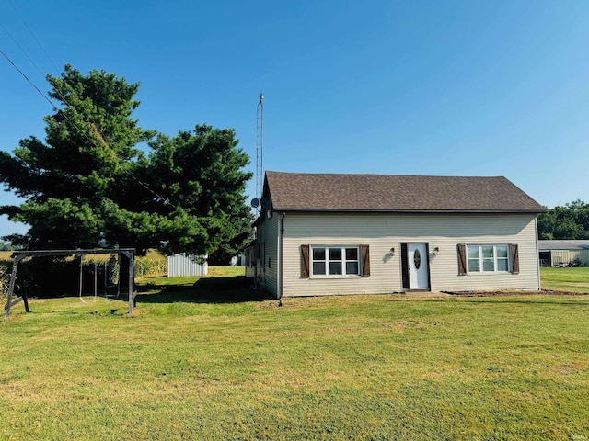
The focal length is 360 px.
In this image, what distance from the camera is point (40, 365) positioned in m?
5.83

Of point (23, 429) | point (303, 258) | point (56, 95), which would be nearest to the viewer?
point (23, 429)

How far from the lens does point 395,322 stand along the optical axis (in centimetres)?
884

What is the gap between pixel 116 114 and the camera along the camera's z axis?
724 inches

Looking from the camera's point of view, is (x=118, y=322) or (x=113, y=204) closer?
(x=118, y=322)

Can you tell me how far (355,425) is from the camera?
364cm

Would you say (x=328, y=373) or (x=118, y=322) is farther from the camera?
(x=118, y=322)

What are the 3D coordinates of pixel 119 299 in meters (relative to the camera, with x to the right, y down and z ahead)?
(-7.01, 3.18, 14.26)

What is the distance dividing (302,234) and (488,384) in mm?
9411

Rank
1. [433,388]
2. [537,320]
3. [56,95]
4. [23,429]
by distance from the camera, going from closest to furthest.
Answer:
[23,429], [433,388], [537,320], [56,95]

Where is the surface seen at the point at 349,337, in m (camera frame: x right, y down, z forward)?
(1.14, 2.44, 7.43)

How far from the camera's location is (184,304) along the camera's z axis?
1254 centimetres

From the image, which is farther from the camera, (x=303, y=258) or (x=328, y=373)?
(x=303, y=258)

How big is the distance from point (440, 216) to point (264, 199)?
8319 mm

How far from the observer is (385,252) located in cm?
1420

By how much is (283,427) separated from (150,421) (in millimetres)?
1435

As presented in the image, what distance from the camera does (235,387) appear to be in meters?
4.73

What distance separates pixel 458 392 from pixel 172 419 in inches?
135

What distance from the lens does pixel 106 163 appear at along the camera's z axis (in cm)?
1577

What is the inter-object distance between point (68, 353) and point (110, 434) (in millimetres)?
3836

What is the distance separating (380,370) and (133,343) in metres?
4.96

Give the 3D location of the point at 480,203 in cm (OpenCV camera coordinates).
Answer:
(798, -73, 1527)

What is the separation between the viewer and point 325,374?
5184mm
